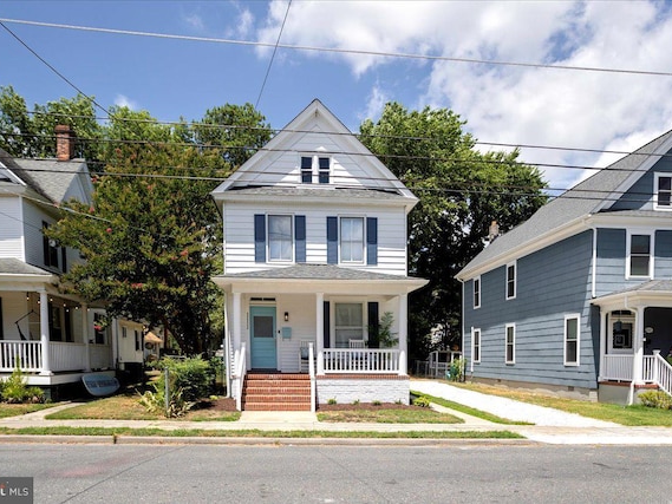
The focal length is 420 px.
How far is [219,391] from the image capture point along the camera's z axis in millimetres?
14004

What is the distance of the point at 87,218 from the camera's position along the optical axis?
46.7ft

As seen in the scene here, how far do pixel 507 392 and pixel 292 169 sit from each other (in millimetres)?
11997

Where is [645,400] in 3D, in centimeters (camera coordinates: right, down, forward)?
(898, 432, 1243)

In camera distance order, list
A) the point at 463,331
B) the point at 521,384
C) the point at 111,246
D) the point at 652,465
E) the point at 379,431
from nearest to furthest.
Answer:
the point at 652,465
the point at 379,431
the point at 111,246
the point at 521,384
the point at 463,331

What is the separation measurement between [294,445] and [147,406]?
16.2ft

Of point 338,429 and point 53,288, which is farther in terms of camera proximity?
point 53,288

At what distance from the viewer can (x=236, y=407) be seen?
11312mm

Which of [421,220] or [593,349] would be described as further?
[421,220]

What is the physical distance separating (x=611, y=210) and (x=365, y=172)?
8.45 m

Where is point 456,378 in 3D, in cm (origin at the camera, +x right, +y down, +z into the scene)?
(651, 684, 2300)

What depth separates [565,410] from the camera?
487 inches

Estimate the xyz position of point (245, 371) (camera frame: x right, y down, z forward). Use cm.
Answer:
(-274, 359, 1268)

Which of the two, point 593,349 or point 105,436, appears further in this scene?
point 593,349

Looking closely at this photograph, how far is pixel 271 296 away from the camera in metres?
14.2

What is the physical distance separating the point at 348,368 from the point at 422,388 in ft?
20.8

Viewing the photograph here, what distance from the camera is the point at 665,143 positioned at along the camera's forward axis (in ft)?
48.4

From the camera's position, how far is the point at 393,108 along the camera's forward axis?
94.9 feet

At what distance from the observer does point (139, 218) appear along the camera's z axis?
557 inches

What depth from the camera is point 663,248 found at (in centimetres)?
1471

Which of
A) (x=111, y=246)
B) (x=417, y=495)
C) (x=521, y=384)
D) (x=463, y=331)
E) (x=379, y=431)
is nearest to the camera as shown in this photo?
(x=417, y=495)

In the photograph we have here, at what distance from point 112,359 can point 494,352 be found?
57.6 feet

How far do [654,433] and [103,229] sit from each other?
1608 centimetres
